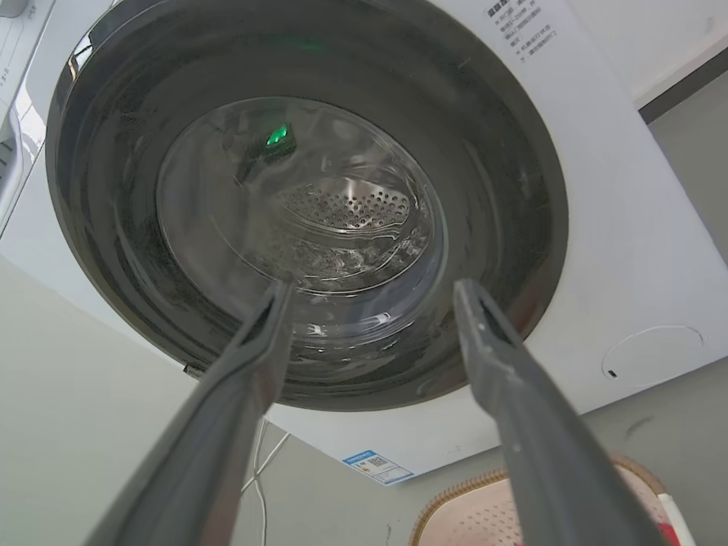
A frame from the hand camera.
Looking at pixel x=641, y=50 and pixel x=353, y=454, the one further back is pixel x=641, y=50.
The range from the camera to pixel x=155, y=505 is 62 mm.
Between pixel x=388, y=435 and pixel x=540, y=275, the greater distance from the camera belongs to pixel x=388, y=435.
Of pixel x=395, y=382 and pixel x=698, y=35, the one in front from the camera's view is pixel x=395, y=382.
The estimated distance from pixel x=353, y=454 to pixel x=540, y=275 is 479 mm.
